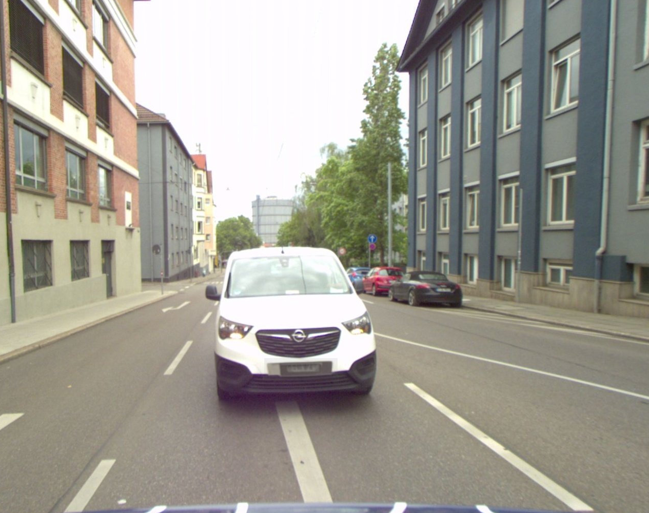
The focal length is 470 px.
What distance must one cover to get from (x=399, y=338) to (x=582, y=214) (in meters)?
8.69

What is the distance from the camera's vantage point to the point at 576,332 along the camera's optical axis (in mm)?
12840

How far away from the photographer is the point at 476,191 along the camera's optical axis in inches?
918

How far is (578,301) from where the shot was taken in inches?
632

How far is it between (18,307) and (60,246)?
3665 mm

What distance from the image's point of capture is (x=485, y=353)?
30.5ft

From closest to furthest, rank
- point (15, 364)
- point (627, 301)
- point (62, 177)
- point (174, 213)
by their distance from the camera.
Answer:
point (15, 364) < point (627, 301) < point (62, 177) < point (174, 213)

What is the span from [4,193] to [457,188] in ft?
64.6

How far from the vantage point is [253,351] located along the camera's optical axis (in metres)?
4.56

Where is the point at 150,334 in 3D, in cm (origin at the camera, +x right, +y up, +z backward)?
(-451, -199, -1124)

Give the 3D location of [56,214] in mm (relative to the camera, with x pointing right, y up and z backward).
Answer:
(-9314, 1460, -14761)

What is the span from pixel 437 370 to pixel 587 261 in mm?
10368

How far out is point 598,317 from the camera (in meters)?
15.1

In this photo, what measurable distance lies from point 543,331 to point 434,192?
1495cm

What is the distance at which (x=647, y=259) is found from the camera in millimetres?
13880

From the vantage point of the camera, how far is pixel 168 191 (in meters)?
38.4

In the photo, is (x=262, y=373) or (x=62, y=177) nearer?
(x=262, y=373)

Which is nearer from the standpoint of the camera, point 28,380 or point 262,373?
point 262,373

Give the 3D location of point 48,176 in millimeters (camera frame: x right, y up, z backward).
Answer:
(-9335, 2697, -14408)

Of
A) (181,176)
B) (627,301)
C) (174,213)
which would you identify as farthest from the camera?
(181,176)

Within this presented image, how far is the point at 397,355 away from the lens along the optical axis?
860 centimetres

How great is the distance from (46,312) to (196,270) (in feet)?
152

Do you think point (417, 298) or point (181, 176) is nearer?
point (417, 298)
